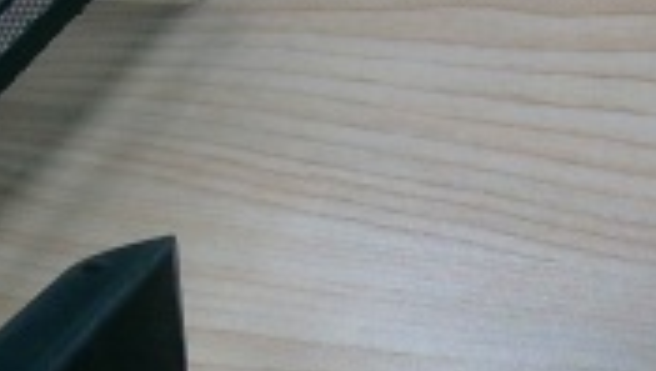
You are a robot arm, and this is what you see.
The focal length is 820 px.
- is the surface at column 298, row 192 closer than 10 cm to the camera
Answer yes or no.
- no
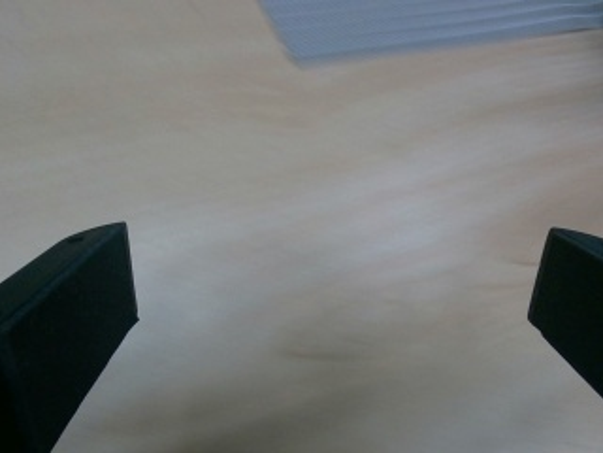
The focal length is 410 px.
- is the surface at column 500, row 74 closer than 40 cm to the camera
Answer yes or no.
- yes
